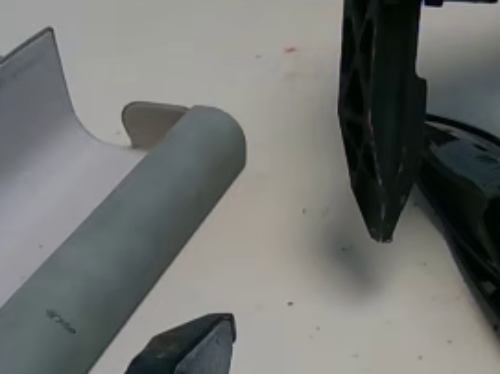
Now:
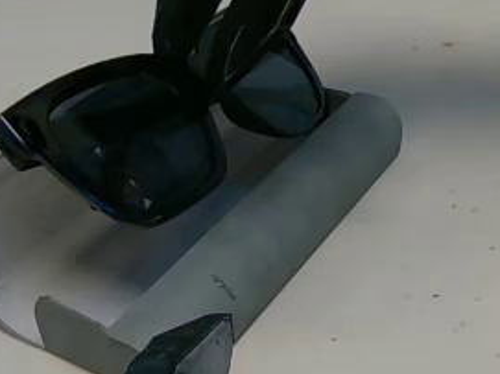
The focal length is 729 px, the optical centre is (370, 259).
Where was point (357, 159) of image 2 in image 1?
[199, 175]
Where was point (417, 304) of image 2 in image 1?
[270, 318]
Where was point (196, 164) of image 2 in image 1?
moved
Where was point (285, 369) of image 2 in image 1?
out of view
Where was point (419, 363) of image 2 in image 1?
out of view
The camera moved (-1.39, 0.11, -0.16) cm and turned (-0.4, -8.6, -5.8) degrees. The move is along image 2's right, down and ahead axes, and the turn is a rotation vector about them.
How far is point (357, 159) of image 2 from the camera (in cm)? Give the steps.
Match in image 1: (199, 175)
Lens distortion: small
With the camera's turn undone = (199, 175) rotated by (0.4, 8.6, 5.8) degrees = (320, 161)
Disparity in x = 320 - 357 = -37 px
Pixels from centre = 320 - 370 = -50 px
Depth = (focal length × move right - pixels from centre × move ahead) / disparity = (729 × (-1.39) - (-50) × (-0.16)) / (-37) = (-1013.31 - 8) / (-37) = -1021.31 / (-37) = 27.6 cm
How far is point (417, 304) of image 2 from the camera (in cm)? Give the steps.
Match in image 1: (270, 318)
Lens distortion: small
With the camera's turn undone = (270, 318) rotated by (0.4, 8.6, 5.8) degrees = (375, 308)
Disparity in x = 375 - 417 = -42 px
Pixels from centre = 375 - 370 = 5 px
Depth = (focal length × move right - pixels from centre × move ahead) / disparity = (729 × (-1.39) - 5 × (-0.16)) / (-42) = (-1013.31 - (-0.8)) / (-42) = -1012.51 / (-42) = 24.1 cm
